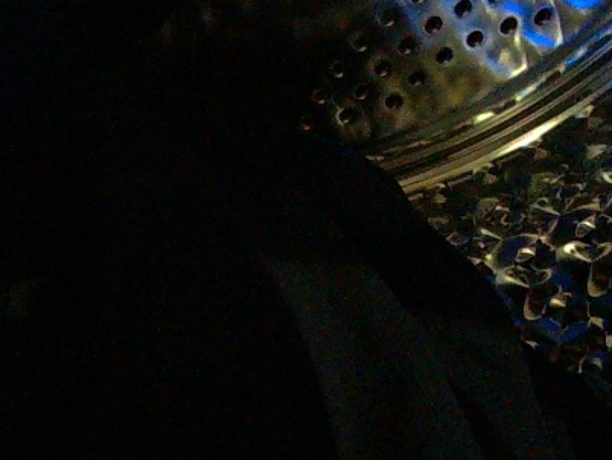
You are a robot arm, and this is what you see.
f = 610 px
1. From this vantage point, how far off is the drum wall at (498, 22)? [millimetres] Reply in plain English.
Measured from the camera, the drum wall at (498, 22) is 357 millimetres away.
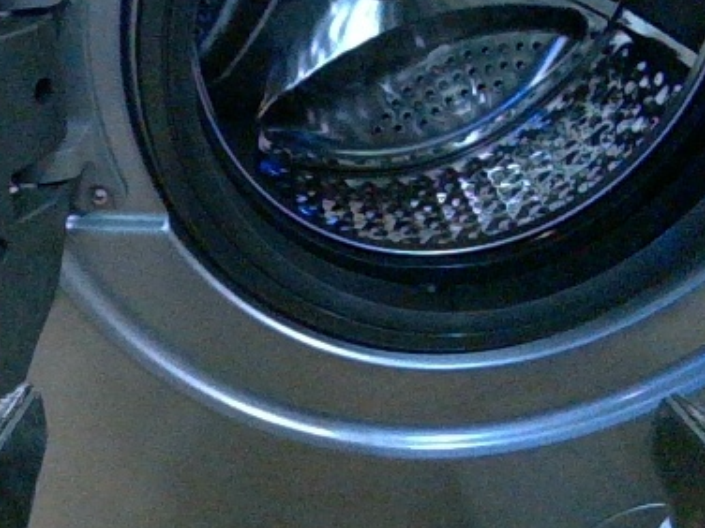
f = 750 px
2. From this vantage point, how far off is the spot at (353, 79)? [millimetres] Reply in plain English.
Measured from the camera, the spot at (353, 79) is 846 millimetres away.
